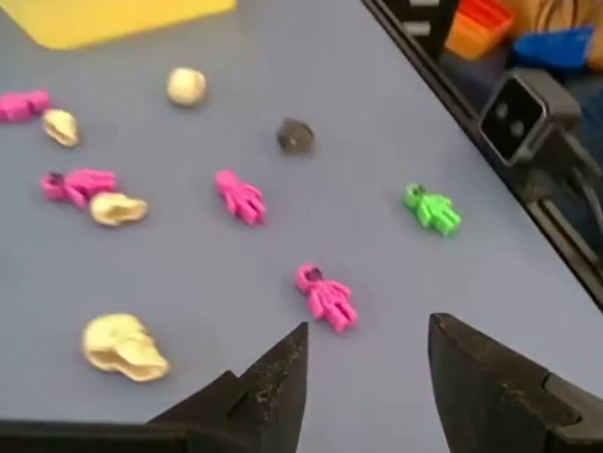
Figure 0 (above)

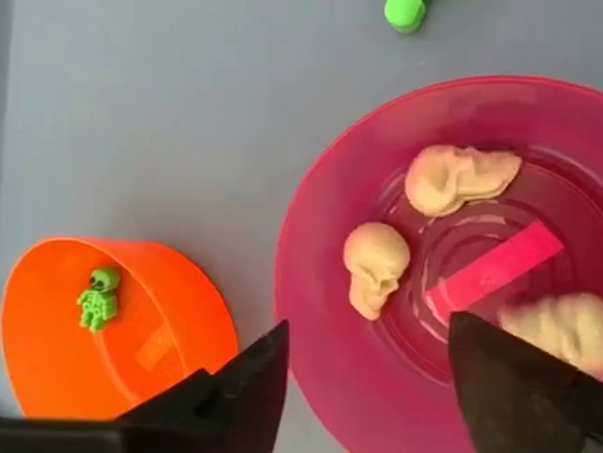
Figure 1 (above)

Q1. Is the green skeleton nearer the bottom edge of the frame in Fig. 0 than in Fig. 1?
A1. no

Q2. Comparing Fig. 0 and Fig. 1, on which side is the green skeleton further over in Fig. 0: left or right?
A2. right

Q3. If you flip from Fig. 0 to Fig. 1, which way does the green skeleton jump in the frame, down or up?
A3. down

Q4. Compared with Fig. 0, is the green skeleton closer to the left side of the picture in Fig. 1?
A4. yes

